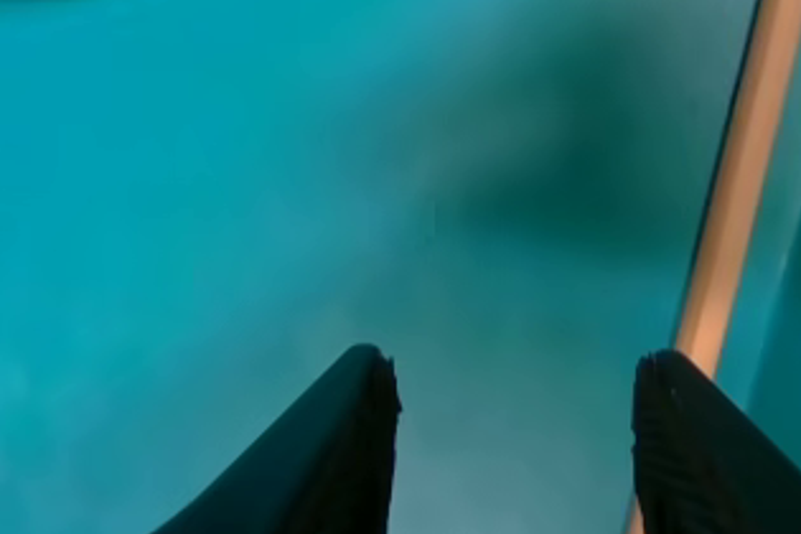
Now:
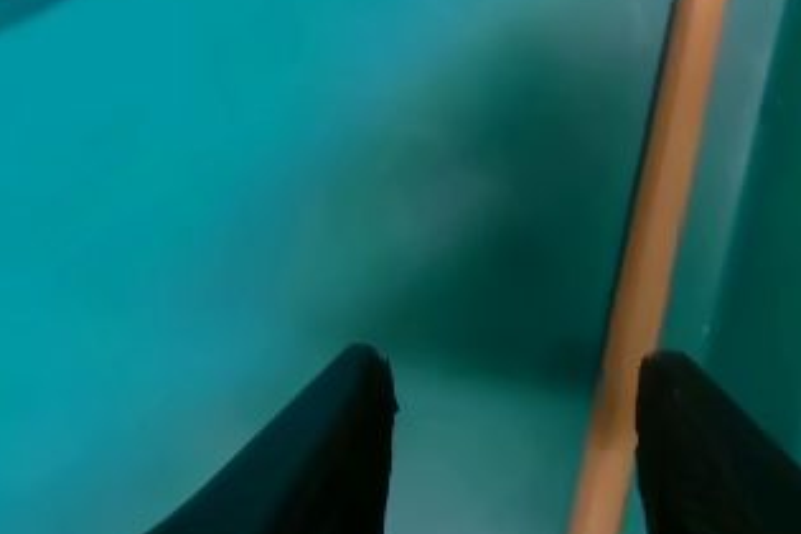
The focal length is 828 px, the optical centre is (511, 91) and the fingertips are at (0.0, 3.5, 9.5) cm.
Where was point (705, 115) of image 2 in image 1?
[793, 63]
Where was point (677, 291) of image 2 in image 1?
[761, 222]
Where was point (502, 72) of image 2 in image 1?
[582, 9]
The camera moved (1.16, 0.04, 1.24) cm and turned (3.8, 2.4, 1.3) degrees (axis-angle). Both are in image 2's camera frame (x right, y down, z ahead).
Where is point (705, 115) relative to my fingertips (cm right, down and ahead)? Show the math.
Same point in image 1: (793, 63)
Lens distortion: small
With the camera's turn undone = (793, 63) rotated by (-3.8, -2.4, -1.3) degrees = (755, 112)
Parallax in x = 755 - 705 = 50 px
Pixels from centre = 755 - 511 = 244 px
Depth = (focal length · move right - pixels from centre · move ahead) / parallax = (828 · 1.16 - 244 · 1.24) / 50 = (960.48 - 302.56) / 50 = 657.92 / 50 = 13.2 cm
Right of the camera = (x - centre x) · depth / focal length = (705 - 511) · 13.2 / 828 = 3.1 cm
Down from the camera = (y - centre y) · depth / focal length = (115 - 91) · 13.2 / 828 = 0.4 cm
Offset = (right, down, depth) - fingertips = (3.1, 0.4, 13.2) - (0.0, 3.5, 9.5) = (3.1, -3.1, 3.7) cm
Would the fingertips close on that exact spot? no
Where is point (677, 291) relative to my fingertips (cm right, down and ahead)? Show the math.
Same point in image 1: (761, 222)
Lens distortion: small
With the camera's turn undone = (761, 222) rotated by (-3.8, -2.4, -1.3) degrees = (730, 272)
Parallax in x = 730 - 677 = 53 px
Pixels from centre = 730 - 511 = 219 px
Depth = (focal length · move right - pixels from centre · move ahead) / parallax = (828 · 1.16 - 219 · 1.24) / 53 = (960.48 - 271.56) / 53 = 688.92 / 53 = 13.0 cm
Right of the camera = (x - centre x) · depth / focal length = (677 - 511) · 13.0 / 828 = 2.6 cm
Down from the camera = (y - centre y) · depth / focal length = (291 - 91) · 13.0 / 828 = 3.1 cm
Offset = (right, down, depth) - fingertips = (2.6, 3.1, 13.0) - (0.0, 3.5, 9.5) = (2.6, -0.4, 3.5) cm
Would the fingertips close on that exact spot? no
